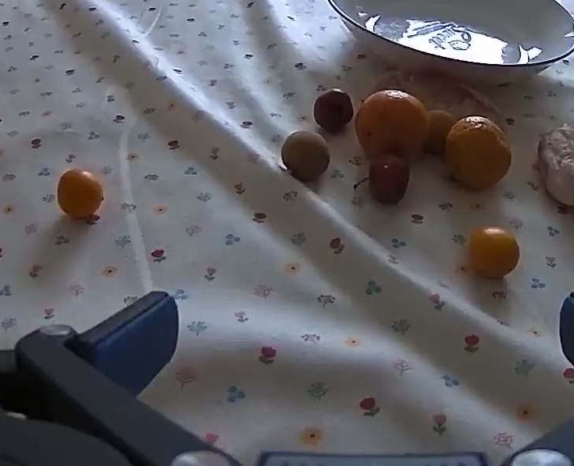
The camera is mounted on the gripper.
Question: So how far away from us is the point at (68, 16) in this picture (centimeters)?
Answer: I'd estimate 46.2 cm.

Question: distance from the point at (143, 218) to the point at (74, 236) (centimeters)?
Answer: Best guess: 3.9 cm.

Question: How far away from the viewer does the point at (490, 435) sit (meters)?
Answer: The point at (490, 435) sits about 0.214 m away.

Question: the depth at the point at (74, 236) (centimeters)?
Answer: Roughly 29.1 cm from the viewpoint.

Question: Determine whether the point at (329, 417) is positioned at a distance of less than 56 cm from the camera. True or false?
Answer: True.

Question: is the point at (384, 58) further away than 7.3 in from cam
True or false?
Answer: True.

